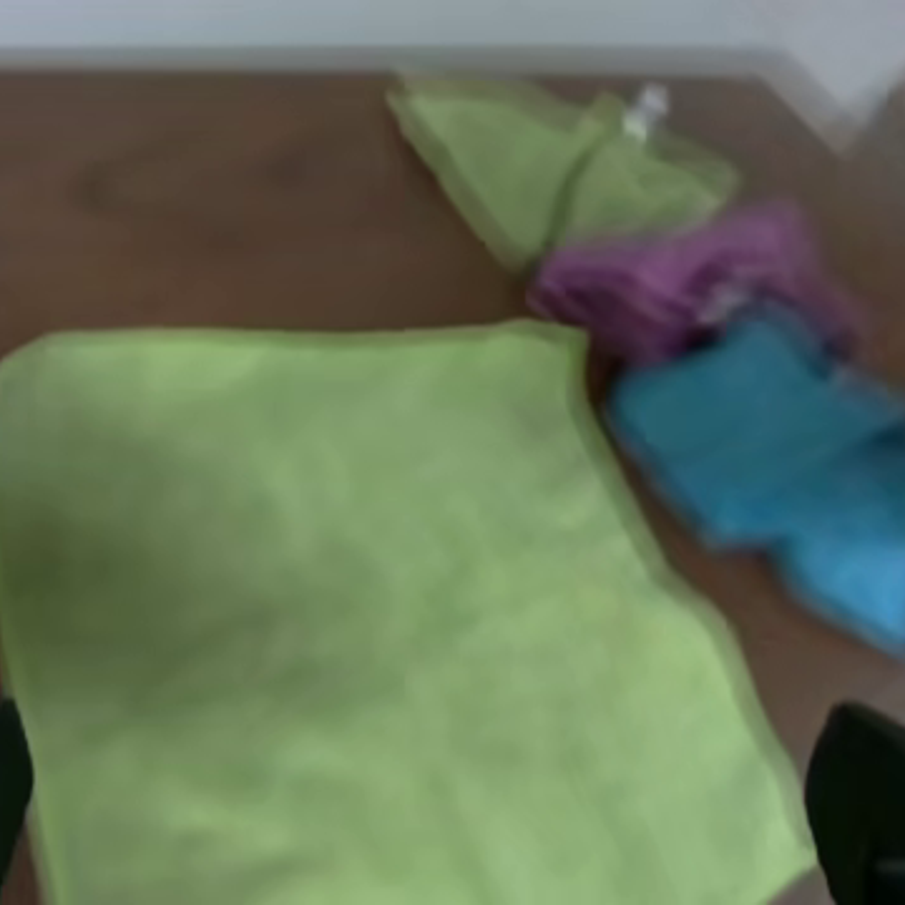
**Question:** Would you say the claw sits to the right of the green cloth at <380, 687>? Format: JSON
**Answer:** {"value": true}

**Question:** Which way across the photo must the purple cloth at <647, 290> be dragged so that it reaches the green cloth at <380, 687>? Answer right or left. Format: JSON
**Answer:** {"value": "left"}

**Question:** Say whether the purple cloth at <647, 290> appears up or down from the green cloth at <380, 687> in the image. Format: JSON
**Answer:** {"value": "up"}

